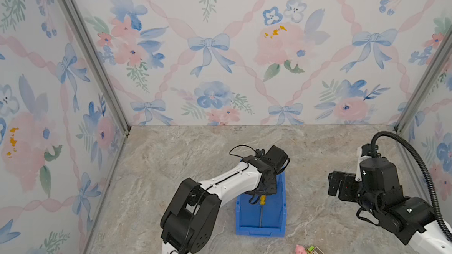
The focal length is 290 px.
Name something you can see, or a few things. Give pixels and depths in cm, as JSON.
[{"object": "pink pig toy", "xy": [300, 252], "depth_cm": 86.1}]
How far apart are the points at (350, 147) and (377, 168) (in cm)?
62.2
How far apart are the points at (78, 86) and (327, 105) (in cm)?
91.2
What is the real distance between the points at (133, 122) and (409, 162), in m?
1.172
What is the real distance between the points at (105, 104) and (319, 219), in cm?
90.4
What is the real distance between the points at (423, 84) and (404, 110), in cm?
14.6
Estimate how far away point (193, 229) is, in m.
0.553
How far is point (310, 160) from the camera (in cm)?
112.3
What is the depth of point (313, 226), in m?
0.949
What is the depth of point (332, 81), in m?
1.090
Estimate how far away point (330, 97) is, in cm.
114.6
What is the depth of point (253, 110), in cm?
120.2
